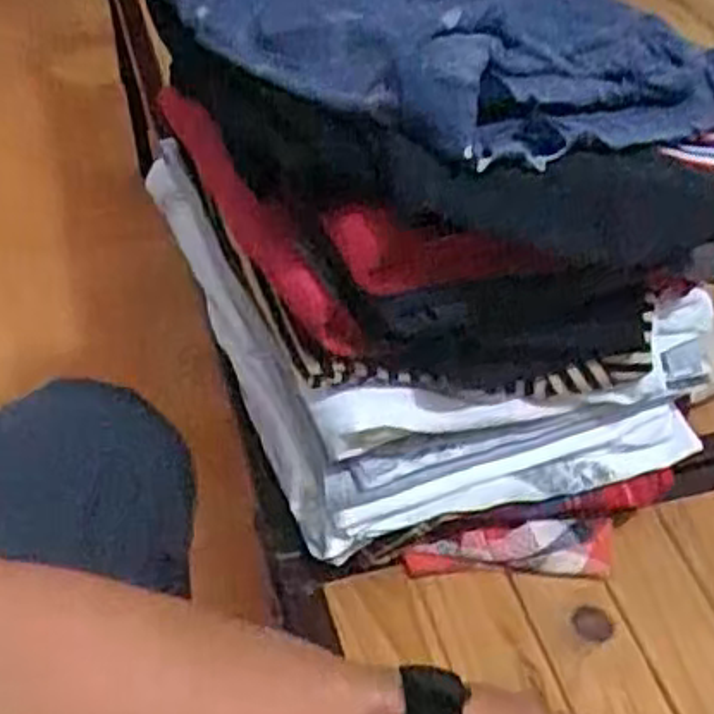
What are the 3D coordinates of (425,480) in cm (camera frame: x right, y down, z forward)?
(3.5, 6.3, 50.8)

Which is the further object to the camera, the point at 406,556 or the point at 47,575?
the point at 406,556

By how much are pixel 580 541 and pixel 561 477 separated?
0.138 feet

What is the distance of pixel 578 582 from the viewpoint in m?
0.535

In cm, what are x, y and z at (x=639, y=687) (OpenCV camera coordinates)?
(14.4, 16.8, 50.3)

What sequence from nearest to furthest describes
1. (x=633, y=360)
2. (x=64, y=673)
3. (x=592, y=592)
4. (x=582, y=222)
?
(x=64, y=673) < (x=582, y=222) < (x=633, y=360) < (x=592, y=592)

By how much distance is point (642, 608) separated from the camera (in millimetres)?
529

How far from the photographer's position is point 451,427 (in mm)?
485

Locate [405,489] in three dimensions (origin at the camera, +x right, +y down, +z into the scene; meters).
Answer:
(0.025, 0.068, 0.508)

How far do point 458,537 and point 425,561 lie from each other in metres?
0.022

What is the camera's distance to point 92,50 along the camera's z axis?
1503mm

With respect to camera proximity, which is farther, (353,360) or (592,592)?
(592,592)

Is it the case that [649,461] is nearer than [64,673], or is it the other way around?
[64,673]

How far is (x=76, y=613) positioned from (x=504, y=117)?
10.04 inches

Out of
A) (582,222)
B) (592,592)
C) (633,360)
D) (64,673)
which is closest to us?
(64,673)

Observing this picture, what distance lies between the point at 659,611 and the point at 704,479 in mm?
112

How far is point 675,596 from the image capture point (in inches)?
20.88

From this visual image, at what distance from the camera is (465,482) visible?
0.515m

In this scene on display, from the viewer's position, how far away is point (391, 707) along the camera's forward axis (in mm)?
342

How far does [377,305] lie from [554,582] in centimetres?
20.4

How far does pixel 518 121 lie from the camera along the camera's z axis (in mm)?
416

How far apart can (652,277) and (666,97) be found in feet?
0.270

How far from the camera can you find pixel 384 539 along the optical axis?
0.530 m
